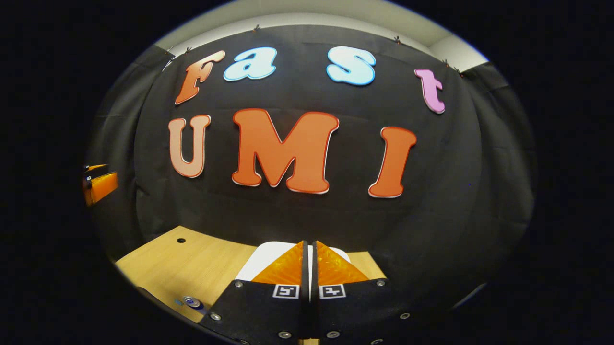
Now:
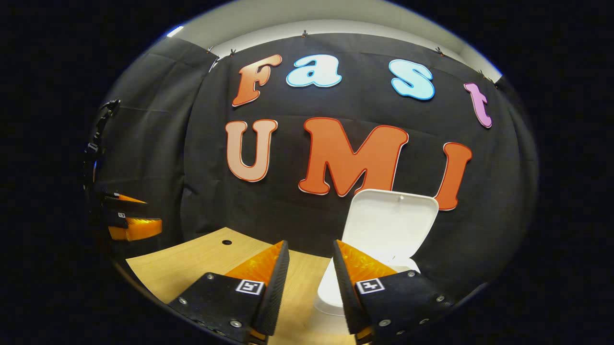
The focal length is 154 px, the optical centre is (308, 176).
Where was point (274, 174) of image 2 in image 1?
[211, 168]
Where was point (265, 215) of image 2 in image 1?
[209, 211]
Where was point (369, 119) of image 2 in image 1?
[299, 107]
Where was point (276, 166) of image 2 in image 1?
[212, 161]
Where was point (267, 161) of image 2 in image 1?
[203, 156]
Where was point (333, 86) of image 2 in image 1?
[266, 77]
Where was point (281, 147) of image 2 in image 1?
[215, 141]
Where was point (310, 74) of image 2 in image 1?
[246, 67]
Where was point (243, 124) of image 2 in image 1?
[183, 121]
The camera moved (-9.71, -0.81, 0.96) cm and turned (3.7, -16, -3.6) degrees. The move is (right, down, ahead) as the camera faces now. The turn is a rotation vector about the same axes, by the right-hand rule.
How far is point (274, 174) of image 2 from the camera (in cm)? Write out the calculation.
In image 1: (211, 168)
Lens distortion: too large to triangulate
Estimated depth: about 63.2 cm
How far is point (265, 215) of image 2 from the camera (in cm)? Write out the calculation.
In image 1: (209, 211)
Lens distortion: too large to triangulate
Estimated depth: about 70.4 cm
